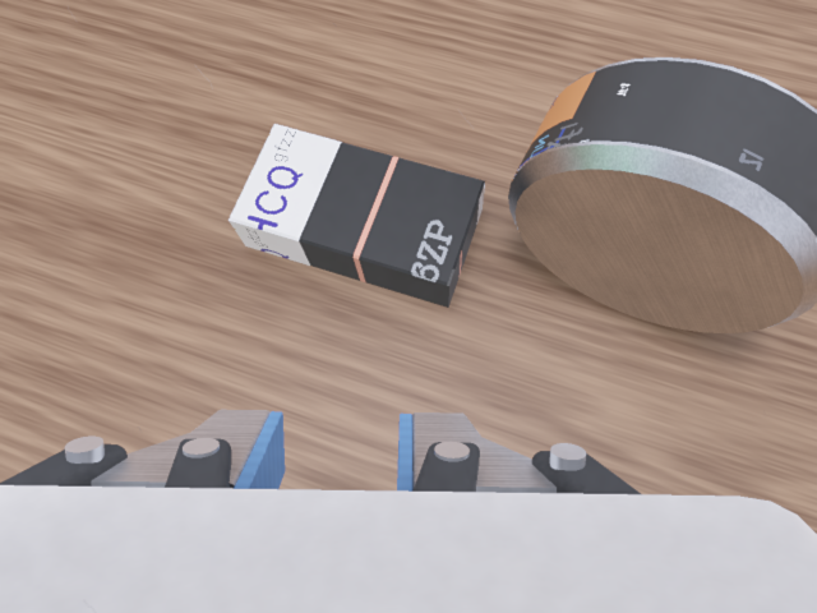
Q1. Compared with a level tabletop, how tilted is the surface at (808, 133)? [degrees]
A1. about 24 degrees

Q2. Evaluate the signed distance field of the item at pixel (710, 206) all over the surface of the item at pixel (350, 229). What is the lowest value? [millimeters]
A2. about 14 mm

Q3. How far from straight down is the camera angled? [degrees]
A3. about 20 degrees

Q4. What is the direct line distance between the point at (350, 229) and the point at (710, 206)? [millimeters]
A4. about 108 mm

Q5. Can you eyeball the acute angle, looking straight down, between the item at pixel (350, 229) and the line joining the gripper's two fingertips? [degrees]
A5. about 18 degrees

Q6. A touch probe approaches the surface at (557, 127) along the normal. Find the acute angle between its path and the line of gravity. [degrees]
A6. about 57 degrees

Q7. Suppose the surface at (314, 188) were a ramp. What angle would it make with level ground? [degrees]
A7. about 0 degrees

